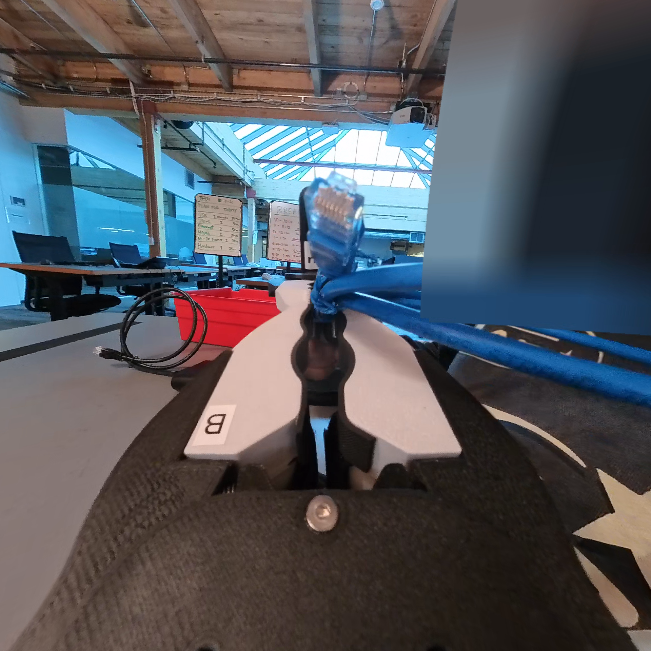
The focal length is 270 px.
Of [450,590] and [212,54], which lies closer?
[450,590]

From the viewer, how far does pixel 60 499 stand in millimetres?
190

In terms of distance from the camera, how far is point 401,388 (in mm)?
80

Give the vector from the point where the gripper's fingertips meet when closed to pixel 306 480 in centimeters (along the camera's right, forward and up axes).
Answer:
(-1.4, 7.2, -13.2)

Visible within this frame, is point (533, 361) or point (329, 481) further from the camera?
point (329, 481)

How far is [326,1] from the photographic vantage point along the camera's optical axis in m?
2.713

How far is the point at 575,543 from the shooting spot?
0.135 m

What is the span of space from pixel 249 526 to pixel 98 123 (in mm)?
6734

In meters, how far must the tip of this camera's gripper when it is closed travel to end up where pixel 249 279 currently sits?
1.886

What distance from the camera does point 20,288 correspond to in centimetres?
409.8

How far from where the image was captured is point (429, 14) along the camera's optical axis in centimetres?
277.5

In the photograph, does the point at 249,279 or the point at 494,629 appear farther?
the point at 249,279

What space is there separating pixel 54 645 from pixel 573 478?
0.687 ft

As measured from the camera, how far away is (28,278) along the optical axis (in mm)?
2263

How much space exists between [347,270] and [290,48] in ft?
15.460

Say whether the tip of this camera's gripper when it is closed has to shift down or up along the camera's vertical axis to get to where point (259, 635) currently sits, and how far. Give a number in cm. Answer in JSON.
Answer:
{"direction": "down", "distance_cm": 5.2}

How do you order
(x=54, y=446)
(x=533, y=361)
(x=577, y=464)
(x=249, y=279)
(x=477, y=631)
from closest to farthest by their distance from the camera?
(x=477, y=631)
(x=533, y=361)
(x=577, y=464)
(x=54, y=446)
(x=249, y=279)

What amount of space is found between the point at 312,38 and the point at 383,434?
411.3 centimetres

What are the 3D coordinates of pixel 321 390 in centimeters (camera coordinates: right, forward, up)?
(-0.4, 33.5, -8.0)

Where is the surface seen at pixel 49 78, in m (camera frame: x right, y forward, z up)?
(-3.852, 3.809, 3.450)

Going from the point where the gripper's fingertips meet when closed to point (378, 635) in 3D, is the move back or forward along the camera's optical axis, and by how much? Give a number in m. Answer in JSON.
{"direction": "back", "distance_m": 0.106}

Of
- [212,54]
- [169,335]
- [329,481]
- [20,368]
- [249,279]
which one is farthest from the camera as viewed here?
[212,54]

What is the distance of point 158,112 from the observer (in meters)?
3.944

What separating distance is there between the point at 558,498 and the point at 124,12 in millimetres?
5082

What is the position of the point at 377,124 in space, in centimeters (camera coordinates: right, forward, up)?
(73.1, 383.8, 282.8)

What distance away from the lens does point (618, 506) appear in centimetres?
13.0

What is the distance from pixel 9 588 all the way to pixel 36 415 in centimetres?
20.8
